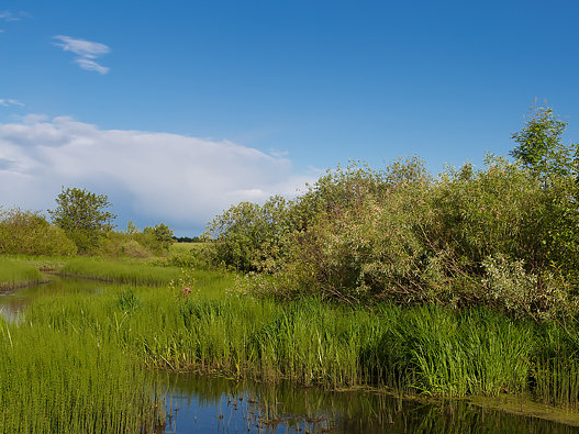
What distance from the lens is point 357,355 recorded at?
12165 mm

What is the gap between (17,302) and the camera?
26.9 meters

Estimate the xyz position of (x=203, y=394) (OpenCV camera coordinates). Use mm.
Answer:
(-1633, 3444, 11750)

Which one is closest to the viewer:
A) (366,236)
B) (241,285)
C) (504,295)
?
(504,295)

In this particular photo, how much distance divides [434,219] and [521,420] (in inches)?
230

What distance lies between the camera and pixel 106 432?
837 cm

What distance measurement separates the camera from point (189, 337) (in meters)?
14.0

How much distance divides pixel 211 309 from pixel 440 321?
18.3ft

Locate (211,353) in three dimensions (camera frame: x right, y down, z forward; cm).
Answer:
(-172, 306, 1365)

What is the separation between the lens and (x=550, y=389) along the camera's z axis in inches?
414

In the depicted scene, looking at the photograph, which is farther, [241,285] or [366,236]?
[241,285]

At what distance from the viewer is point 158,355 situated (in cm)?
1393

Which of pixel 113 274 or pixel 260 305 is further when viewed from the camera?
pixel 113 274

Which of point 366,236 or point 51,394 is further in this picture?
point 366,236

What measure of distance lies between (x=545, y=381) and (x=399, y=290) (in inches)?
181

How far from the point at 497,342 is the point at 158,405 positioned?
241 inches

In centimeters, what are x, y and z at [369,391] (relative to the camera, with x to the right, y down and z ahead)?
(157, 342, 1174)

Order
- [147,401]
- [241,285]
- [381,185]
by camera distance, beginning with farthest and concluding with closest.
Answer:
[381,185] > [241,285] > [147,401]

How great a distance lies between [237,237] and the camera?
95.1 ft

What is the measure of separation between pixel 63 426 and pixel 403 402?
605 centimetres

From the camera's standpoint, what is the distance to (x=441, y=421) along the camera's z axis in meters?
9.65

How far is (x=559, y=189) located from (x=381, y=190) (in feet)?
39.6

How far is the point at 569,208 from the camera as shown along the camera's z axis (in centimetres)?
1170
